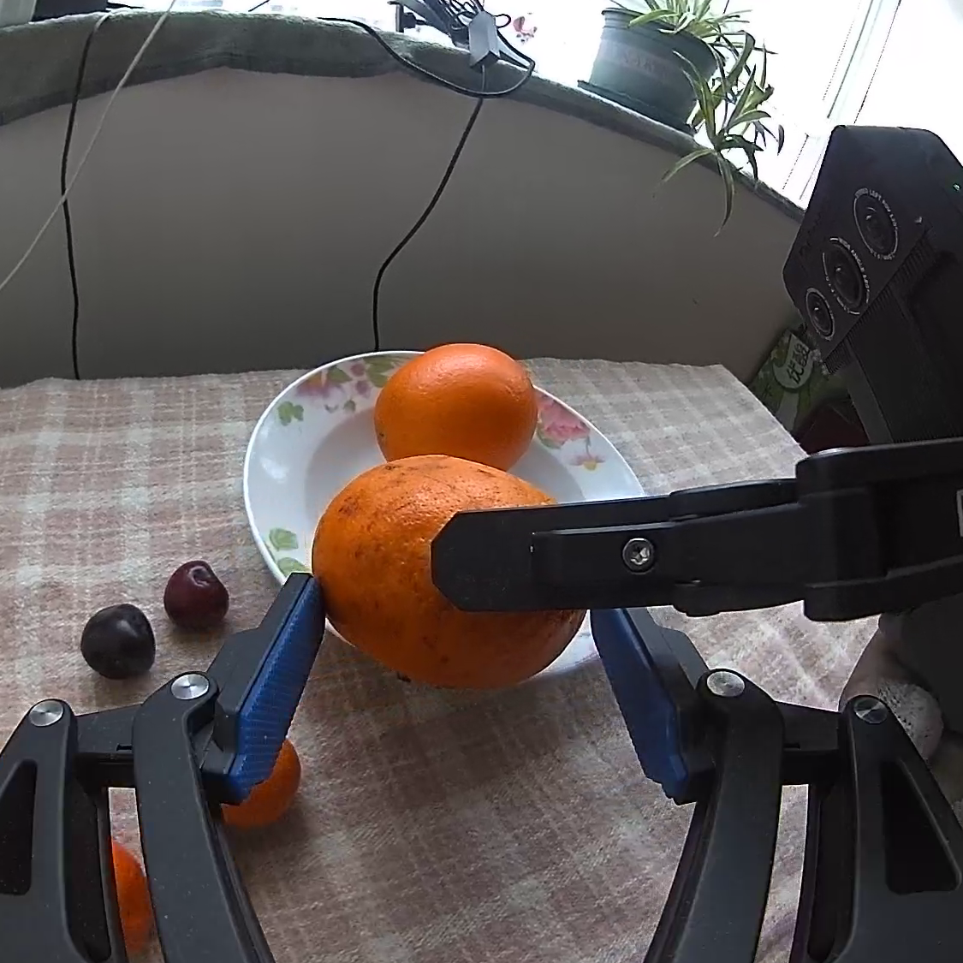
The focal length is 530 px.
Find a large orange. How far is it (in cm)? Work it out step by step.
Location: (461, 400)
Edges: (377, 397), (537, 410)
Span in the image = √((537 - 377)² + (410 - 397)²) = 161 px
True span ≈ 7.0 cm
Depth = focal length · true span / span in the image = 530 · 7.0 / 161 = 23.0 cm
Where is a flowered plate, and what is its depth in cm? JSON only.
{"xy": [314, 438], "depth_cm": 22.5}
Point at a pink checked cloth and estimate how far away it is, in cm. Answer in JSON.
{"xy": [461, 836], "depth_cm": 13.7}
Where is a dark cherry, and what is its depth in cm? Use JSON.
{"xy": [195, 597], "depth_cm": 16.0}
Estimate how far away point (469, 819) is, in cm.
14.3
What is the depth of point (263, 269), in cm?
35.7
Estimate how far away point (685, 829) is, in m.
0.15
